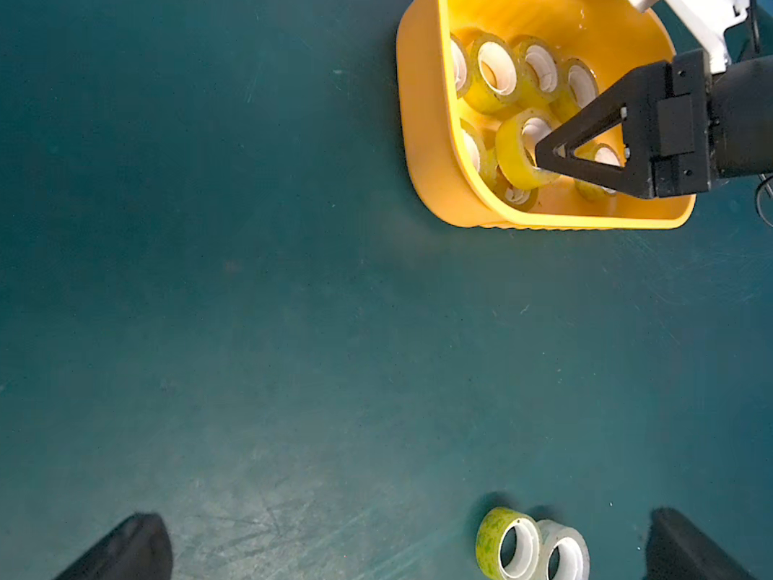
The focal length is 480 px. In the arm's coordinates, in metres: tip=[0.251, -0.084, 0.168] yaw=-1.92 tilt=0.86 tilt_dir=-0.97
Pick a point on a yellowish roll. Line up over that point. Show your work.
Yellowish roll: pixel (512, 146)
Spot straight below the gripper: (220, 413)
Offset right in the image ≈ 0.164 m
Offset up in the image ≈ 0.143 m
Image right, in the arm's axes = (cos(yaw), sin(yaw)) = (cos(-1.92), sin(-1.92)) = (-0.342, -0.940)
Image up, in the arm's axes = (-sin(yaw), cos(yaw)) = (0.940, -0.342)
Move = offset right × image right + offset up × image up = 0.164 × (-0.342, -0.940) + 0.143 × (0.940, -0.342) = (0.078, -0.203) m
Target = tip + move = (0.251, -0.084) + (0.078, -0.203) = (0.329, -0.287) m
Distance to move = √(0.078² + (-0.203)²) = 0.217 m
Lined up already (within 0.02 m)? 0.217 ≥ 0.02, so no
